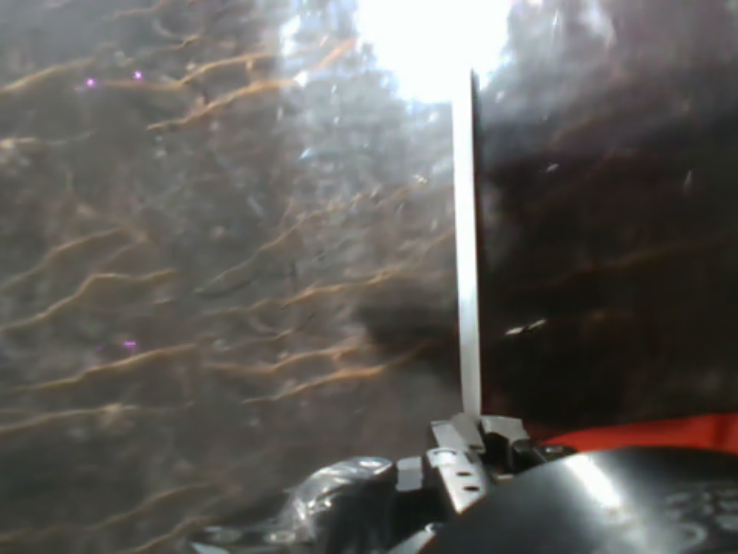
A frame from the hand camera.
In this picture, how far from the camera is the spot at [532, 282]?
13.0 inches

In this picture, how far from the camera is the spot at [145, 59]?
12.7 inches

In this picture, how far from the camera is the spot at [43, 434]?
15.3 inches

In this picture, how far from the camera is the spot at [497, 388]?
13.7 inches

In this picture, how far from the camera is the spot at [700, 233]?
12.4 inches

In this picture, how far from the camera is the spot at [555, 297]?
13.0 inches

